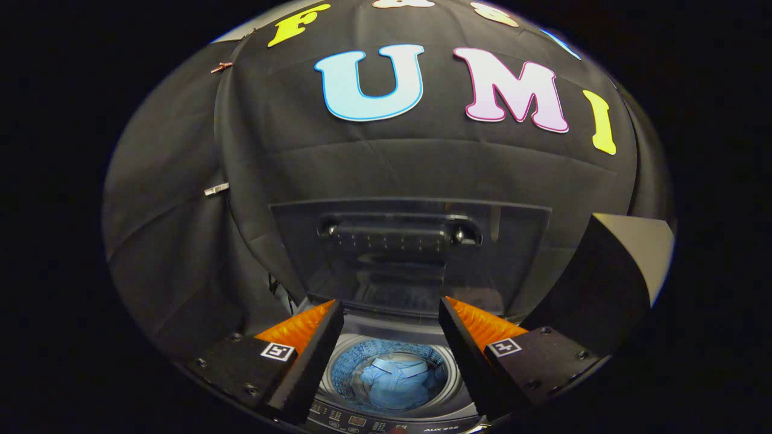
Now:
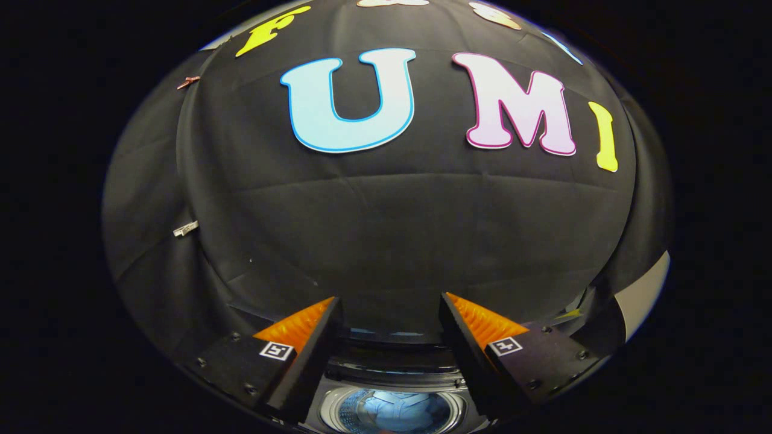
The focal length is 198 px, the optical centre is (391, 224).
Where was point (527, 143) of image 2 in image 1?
[519, 119]
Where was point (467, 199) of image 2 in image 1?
[468, 162]
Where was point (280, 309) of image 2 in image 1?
[296, 269]
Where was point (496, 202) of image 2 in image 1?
[493, 166]
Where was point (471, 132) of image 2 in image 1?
[470, 108]
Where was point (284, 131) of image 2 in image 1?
[319, 105]
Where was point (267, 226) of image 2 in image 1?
[296, 183]
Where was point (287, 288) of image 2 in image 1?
[306, 245]
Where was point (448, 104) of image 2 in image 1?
[450, 86]
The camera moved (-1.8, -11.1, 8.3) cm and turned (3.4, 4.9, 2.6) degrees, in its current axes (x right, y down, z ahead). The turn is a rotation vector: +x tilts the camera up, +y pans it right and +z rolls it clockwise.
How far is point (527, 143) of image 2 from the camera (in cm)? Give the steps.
In image 1: (519, 119)
Lens distortion: too large to triangulate
Depth ≈ 36.2 cm
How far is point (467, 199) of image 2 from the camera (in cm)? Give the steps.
In image 1: (468, 162)
Lens distortion: too large to triangulate
Depth ≈ 44.4 cm
